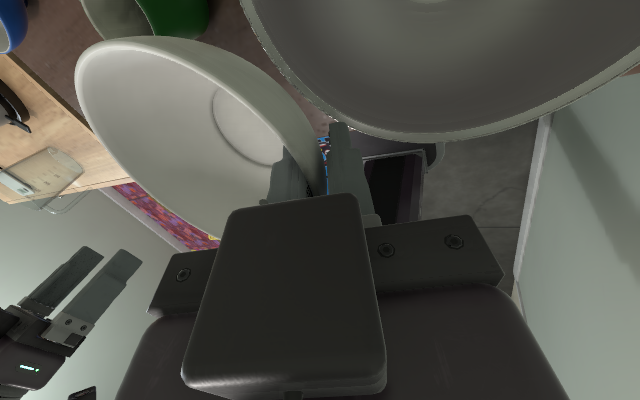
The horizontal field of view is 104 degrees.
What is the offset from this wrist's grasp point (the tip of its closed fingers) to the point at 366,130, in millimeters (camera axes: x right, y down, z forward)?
(41, -27, 64)

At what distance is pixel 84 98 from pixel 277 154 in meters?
0.113

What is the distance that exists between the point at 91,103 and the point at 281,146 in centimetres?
11.0

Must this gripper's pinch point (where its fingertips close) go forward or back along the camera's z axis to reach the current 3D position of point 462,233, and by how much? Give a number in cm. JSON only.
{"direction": "back", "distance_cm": 8.7}

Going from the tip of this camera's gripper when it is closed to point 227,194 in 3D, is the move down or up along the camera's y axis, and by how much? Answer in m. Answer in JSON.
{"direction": "down", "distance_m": 0.029}

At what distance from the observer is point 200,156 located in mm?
205

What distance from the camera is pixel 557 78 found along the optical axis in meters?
0.167

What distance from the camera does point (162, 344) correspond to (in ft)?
0.203

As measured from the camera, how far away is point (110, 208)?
2.697m

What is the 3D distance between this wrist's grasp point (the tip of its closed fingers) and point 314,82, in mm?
90

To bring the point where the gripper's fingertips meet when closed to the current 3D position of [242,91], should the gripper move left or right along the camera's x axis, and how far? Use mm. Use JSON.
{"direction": "left", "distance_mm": 29}

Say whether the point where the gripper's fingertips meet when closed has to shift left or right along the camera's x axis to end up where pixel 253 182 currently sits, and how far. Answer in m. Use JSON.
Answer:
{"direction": "left", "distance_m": 0.057}

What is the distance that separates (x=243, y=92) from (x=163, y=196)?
14.3cm

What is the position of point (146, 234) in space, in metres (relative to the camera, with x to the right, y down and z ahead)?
(-2.079, 0.413, 2.991)

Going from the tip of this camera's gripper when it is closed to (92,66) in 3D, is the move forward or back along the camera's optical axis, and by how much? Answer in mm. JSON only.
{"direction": "back", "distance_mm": 40}

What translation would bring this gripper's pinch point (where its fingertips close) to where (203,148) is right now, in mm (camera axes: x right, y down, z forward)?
(-94, -8, 48)

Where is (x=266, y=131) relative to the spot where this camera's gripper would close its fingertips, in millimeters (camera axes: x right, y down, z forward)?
(-39, -17, 29)

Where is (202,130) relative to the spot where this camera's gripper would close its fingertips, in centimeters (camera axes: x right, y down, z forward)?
(-9.1, -2.1, 4.0)

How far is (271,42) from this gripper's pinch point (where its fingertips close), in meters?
0.101

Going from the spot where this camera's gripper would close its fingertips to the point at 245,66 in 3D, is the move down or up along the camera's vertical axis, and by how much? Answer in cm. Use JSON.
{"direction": "up", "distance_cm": 2.4}
